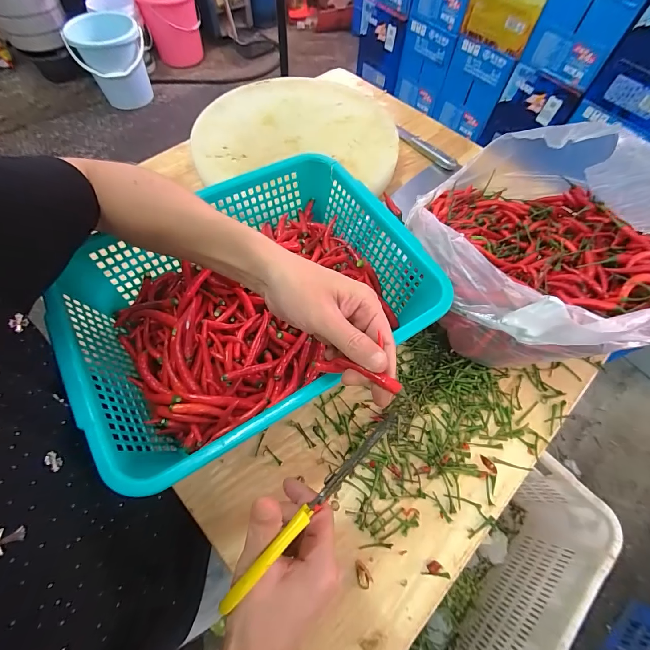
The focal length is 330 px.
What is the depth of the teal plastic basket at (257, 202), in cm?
39.8
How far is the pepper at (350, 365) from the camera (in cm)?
26.8
